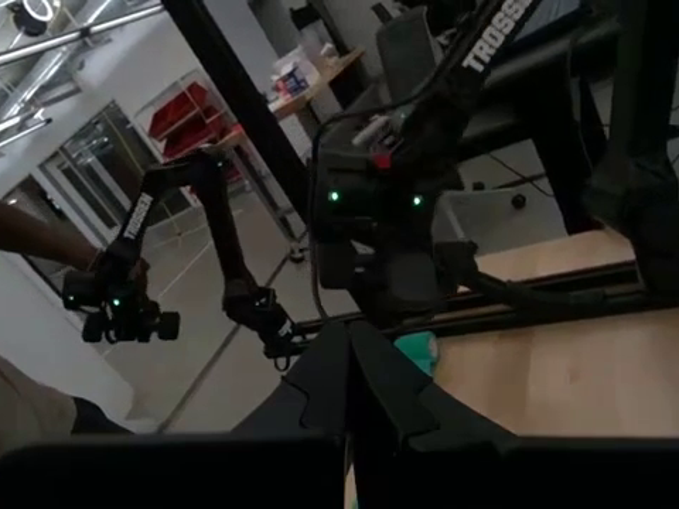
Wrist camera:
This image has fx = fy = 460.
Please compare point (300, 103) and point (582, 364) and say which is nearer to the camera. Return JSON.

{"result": "point (582, 364)"}

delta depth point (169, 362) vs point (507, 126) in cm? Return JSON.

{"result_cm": 202.2}

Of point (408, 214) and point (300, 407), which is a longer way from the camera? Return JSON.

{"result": "point (408, 214)"}

